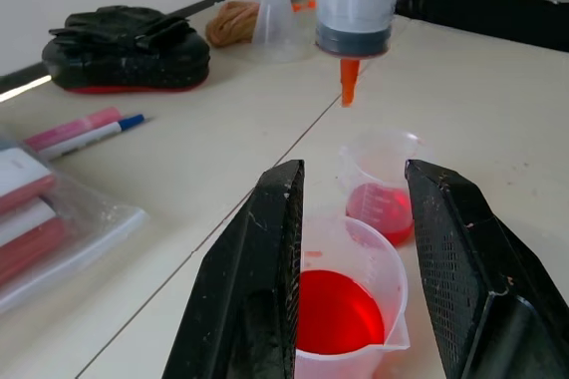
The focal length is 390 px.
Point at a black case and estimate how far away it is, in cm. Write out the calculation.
Location: (125, 51)
Edges: (43, 50), (208, 46)
Size in pixels = √((208 - 43)² + (50 - 46)²) = 165 px
Physical size ≈ 21.6 cm
Depth = focal length × physical size / size in pixels = 390 × 21.6 / 165 = 51.1 cm
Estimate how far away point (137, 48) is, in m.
0.51
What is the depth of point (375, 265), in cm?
26.3
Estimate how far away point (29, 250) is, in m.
0.30
